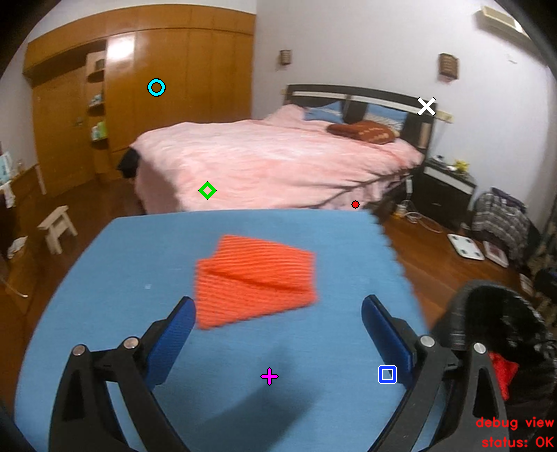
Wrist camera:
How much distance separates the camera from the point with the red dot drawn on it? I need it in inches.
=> approximately 37.3 inches
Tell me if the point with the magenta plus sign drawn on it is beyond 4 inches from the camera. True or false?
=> true
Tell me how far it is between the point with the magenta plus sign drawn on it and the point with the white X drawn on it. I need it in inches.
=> approximately 89.3 inches
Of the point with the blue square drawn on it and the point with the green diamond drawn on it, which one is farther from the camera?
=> the point with the green diamond drawn on it
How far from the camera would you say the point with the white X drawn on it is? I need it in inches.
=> approximately 53.0 inches
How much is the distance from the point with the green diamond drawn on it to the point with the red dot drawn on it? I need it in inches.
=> approximately 27.5 inches
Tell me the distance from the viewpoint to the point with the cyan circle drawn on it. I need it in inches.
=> approximately 75.4 inches
